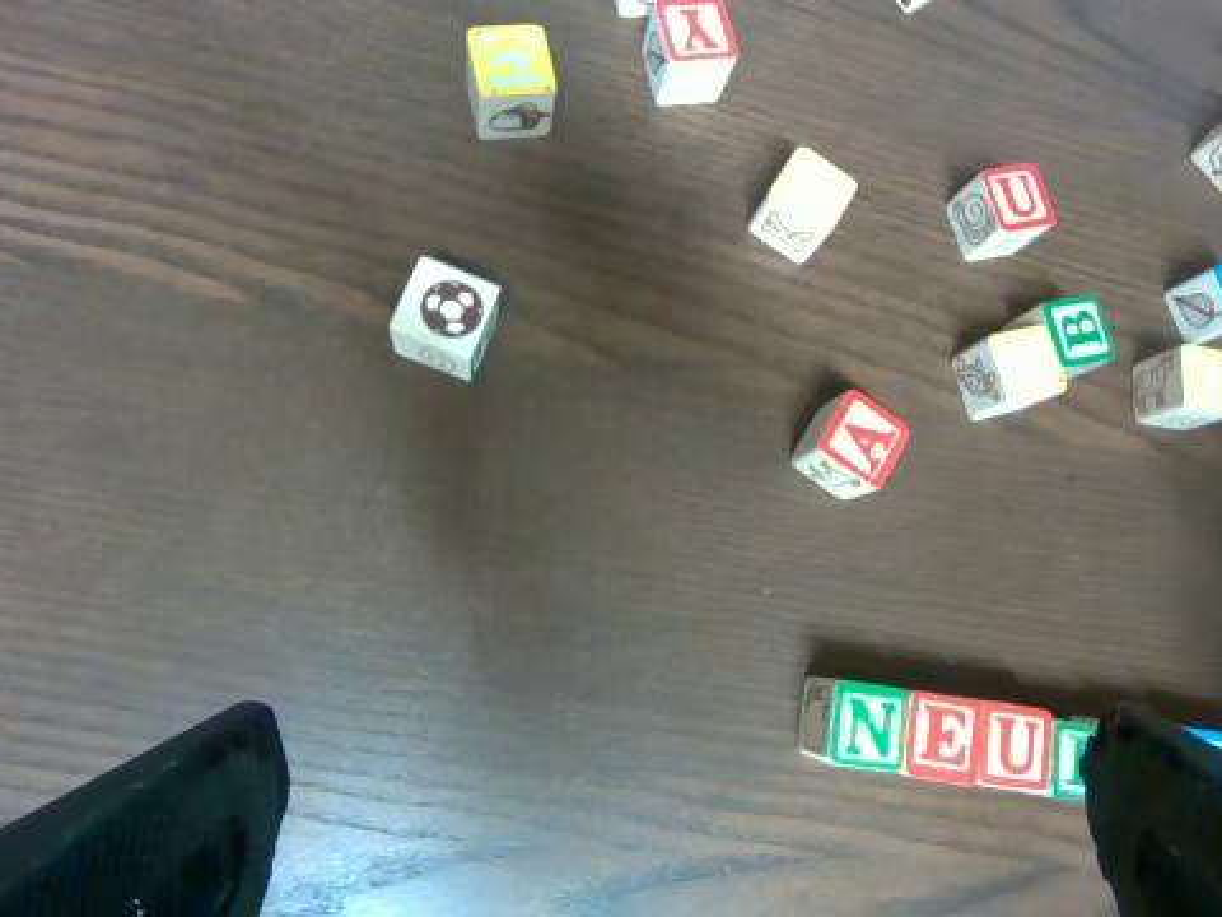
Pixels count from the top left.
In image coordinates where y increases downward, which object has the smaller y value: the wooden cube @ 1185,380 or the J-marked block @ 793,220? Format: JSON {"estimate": "the J-marked block"}
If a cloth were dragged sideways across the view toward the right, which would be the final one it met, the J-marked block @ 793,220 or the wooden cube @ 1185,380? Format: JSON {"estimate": "the wooden cube"}
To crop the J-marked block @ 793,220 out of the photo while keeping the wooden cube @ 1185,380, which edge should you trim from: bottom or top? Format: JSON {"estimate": "top"}
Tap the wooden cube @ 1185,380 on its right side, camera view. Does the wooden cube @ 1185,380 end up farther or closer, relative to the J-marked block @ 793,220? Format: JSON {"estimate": "closer"}
